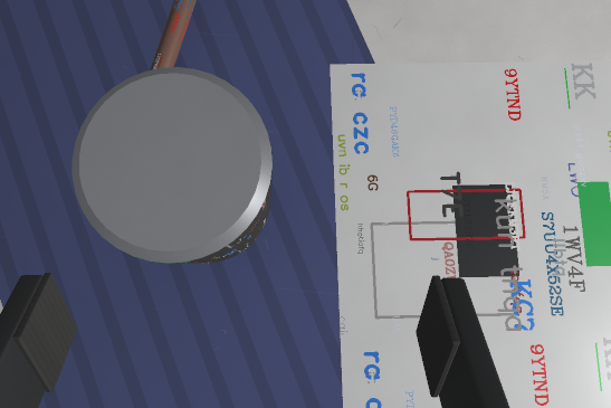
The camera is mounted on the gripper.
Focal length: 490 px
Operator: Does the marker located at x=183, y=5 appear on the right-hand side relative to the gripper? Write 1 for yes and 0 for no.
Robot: 0
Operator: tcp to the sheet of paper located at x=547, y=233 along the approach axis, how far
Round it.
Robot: 14 cm.
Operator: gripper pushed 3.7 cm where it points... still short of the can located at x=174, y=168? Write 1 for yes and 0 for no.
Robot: 1
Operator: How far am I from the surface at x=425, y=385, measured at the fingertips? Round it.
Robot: 20 cm.
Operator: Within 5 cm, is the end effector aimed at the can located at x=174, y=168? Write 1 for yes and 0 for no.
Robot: 1
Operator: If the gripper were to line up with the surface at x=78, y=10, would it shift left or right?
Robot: Left.
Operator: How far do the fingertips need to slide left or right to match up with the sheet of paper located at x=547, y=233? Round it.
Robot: Right by 16 cm.
